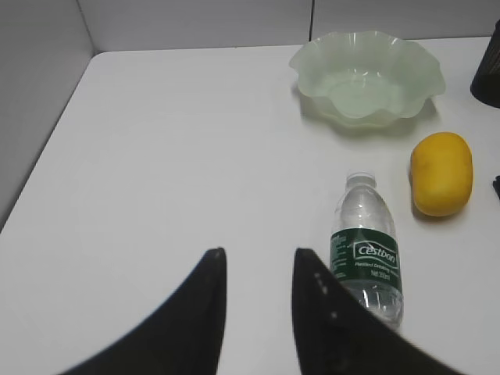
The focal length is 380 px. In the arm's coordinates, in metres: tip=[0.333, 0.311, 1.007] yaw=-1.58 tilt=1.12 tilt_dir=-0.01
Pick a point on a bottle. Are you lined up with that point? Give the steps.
Bottle: pixel (367, 253)
Going straight down, the gripper lands: below the picture
Error right in the picture ≈ 0.101 m
Error up in the picture ≈ 0.121 m
Picture right, in the arm's axes = (cos(yaw), sin(yaw)) = (cos(-1.58), sin(-1.58)) = (-0.009, -1.000)
Picture up, in the arm's axes = (-sin(yaw), cos(yaw)) = (1.000, -0.009)
Move = error right × picture right + error up × picture up = 0.101 × (-0.009, -1.000) + 0.121 × (1.000, -0.009) = (0.120, -0.102) m
New position = tip + move = (0.333, 0.311) + (0.120, -0.102) = (0.453, 0.209) m
Distance to move = √(0.120² + (-0.102)²) = 0.157 m
Lined up (within 0.02 m)? 0.157 ≥ 0.02, so no
